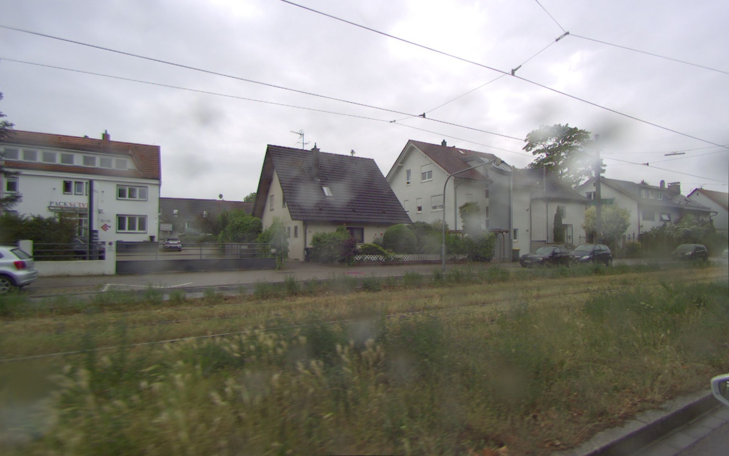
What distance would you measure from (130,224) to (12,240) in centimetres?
2485

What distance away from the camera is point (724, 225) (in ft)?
207

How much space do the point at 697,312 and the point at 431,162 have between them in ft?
97.7

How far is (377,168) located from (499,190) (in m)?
11.4

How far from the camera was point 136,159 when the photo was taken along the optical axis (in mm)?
40023

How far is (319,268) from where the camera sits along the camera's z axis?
19462mm

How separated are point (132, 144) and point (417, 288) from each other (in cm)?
4174

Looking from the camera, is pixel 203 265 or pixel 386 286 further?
pixel 203 265

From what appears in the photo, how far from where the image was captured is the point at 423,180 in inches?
1434

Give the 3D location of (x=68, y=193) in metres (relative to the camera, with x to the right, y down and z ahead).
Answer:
(-28.29, -3.34, 35.40)

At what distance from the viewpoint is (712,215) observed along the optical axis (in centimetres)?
6457

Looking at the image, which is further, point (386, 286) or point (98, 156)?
point (98, 156)

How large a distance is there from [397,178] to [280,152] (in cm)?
1439

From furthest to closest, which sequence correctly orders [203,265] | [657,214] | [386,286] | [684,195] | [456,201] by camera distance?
[684,195], [657,214], [456,201], [203,265], [386,286]

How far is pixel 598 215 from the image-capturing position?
40033 mm

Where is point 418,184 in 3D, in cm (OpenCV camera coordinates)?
(512, -443, 3713)

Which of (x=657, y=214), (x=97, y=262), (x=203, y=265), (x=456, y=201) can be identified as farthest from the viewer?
(x=657, y=214)

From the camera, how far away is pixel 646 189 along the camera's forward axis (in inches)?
2025

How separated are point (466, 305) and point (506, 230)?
2786 centimetres

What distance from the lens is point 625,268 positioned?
64.6 feet

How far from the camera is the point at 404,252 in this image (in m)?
24.4

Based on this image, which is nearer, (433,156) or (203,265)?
(203,265)

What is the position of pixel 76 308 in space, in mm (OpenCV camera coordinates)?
(-6178, 1586, 7946)
